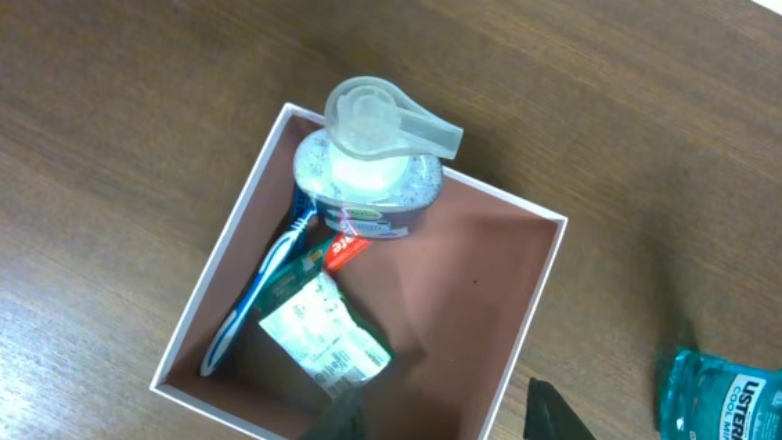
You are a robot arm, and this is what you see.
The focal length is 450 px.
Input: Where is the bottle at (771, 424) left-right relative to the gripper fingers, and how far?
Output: It's 189 millimetres right.
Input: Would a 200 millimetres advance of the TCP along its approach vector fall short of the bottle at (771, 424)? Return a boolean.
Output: False
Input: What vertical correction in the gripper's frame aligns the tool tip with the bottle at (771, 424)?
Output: Move the gripper 119 millimetres down.
